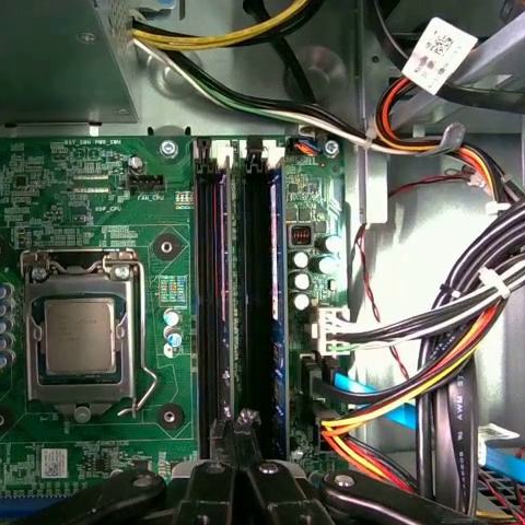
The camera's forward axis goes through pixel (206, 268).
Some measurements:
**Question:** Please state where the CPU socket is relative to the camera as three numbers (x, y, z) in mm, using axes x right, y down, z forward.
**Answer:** (-54, 28, 186)

